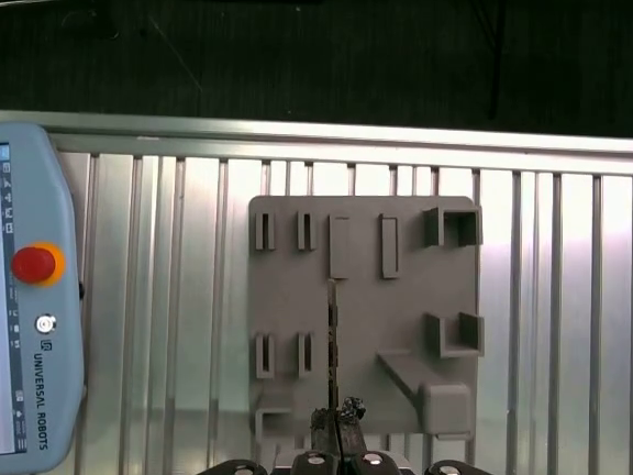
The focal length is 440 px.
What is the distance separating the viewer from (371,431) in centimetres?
39.3

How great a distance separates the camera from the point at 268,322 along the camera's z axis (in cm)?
39.1

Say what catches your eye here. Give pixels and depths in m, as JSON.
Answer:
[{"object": "grey holder plate", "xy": [396, 306], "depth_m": 0.397}, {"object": "teach pendant", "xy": [11, 306], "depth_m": 0.355}, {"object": "ribbed metal table", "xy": [570, 339], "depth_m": 0.409}]

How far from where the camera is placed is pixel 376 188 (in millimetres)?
407

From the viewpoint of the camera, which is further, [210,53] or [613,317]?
[210,53]

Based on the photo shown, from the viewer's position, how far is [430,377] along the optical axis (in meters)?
0.29

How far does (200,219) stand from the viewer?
1.300 ft

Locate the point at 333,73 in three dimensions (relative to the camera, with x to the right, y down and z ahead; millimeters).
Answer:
(46, -451, 1199)

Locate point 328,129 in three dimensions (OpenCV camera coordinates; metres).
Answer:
(0.011, -0.101, 0.406)

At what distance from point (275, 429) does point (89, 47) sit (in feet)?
3.96

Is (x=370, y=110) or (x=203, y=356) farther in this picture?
(x=370, y=110)

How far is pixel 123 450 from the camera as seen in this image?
38.5 centimetres

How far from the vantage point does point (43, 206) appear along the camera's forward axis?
1.167 ft

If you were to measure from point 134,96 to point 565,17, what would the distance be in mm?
1227

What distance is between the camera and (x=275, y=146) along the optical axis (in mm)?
404

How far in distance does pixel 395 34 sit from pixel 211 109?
548mm

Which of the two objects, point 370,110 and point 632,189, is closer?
point 632,189

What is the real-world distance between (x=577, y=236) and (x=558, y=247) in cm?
2.1
